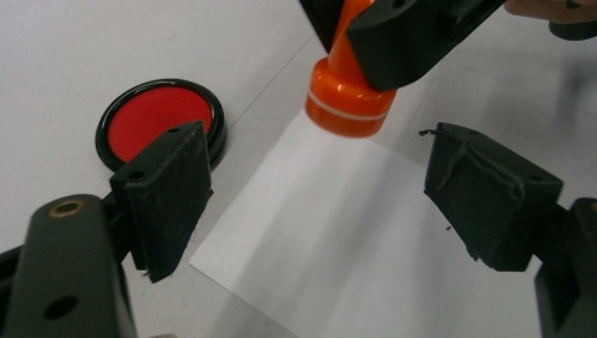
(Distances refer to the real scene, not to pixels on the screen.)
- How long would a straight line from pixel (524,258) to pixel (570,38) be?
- Pixel (524,258) and pixel (570,38) sit about 14.3 cm from each other.
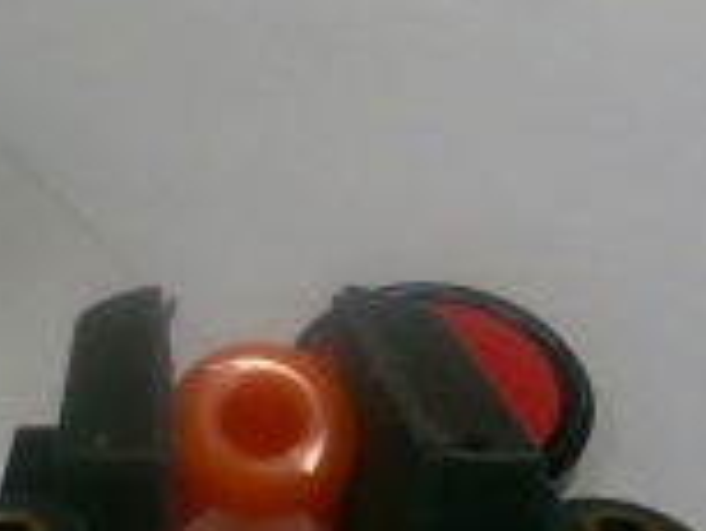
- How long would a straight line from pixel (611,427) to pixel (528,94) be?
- Pixel (611,427) and pixel (528,94) sit about 14.9 cm from each other.
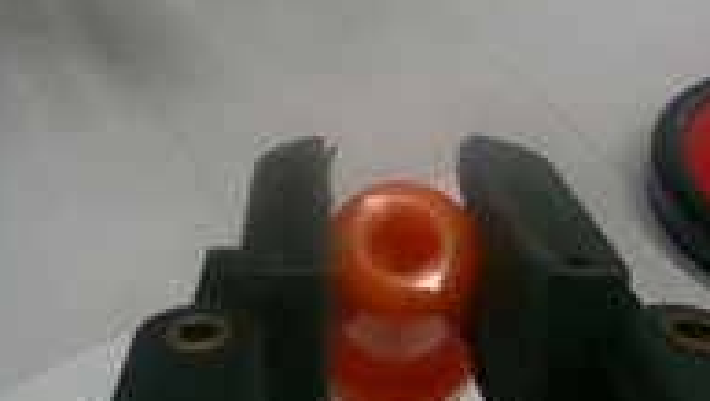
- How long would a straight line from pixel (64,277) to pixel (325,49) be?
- Pixel (64,277) and pixel (325,49) sit about 10.4 cm from each other.
